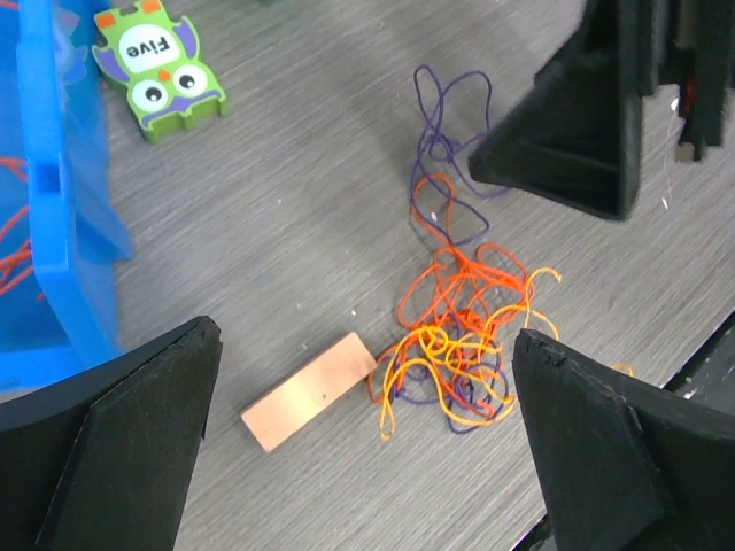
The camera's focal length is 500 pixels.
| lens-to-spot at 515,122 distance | 20.5 cm |
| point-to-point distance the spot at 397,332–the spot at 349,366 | 4.0 cm |
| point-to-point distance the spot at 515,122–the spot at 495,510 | 22.5 cm |
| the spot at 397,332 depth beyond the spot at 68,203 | 13.5 cm |
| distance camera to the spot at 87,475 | 8.1 cm |
